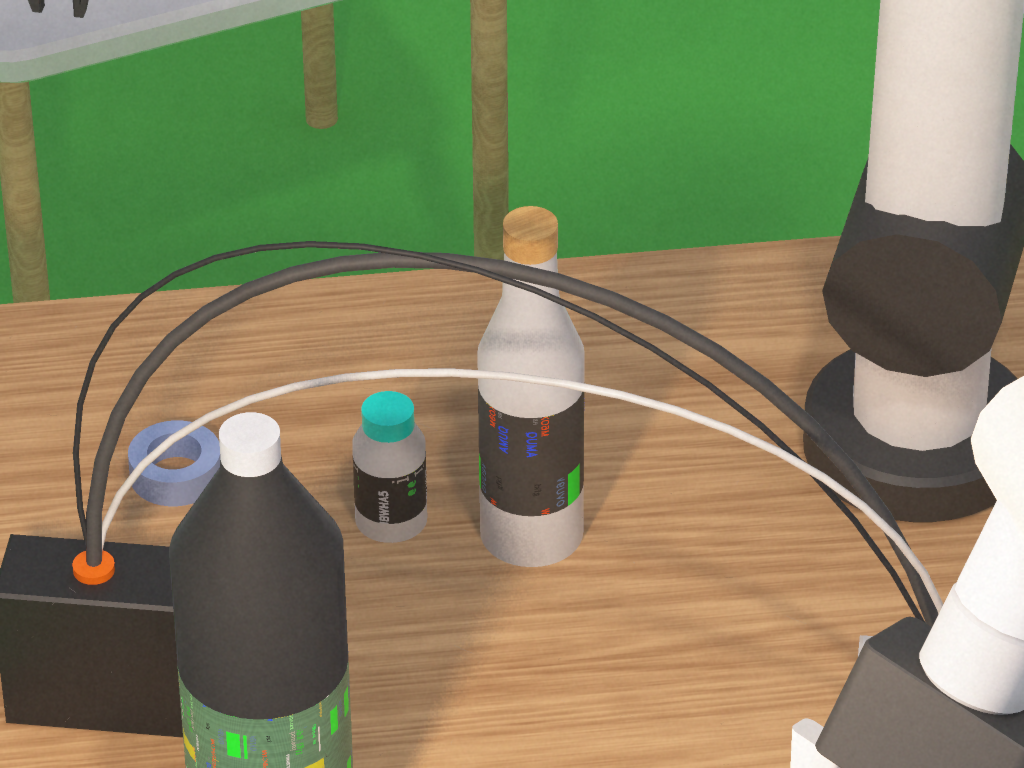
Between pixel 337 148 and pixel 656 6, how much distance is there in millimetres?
349

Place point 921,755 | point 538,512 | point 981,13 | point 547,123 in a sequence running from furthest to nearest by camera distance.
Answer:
point 547,123
point 538,512
point 981,13
point 921,755

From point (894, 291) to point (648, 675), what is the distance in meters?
0.256

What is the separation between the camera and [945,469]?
2569 millimetres

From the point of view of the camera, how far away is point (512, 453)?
250.5cm

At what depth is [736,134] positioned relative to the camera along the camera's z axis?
3876mm

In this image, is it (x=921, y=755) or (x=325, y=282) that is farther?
(x=325, y=282)

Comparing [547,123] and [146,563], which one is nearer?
[146,563]

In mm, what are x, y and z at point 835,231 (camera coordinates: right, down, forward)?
(275, -130, 3774)

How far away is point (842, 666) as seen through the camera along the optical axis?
98.36 inches

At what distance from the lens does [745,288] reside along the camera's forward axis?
274.7cm

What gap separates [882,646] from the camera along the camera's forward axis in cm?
197.9

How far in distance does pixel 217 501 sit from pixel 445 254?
8.36 inches

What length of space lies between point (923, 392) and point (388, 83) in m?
1.449

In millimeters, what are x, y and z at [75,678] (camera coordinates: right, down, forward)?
(-239, 162, 2436)

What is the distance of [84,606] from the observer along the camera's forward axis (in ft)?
7.869

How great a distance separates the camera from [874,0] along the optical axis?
402.2 cm

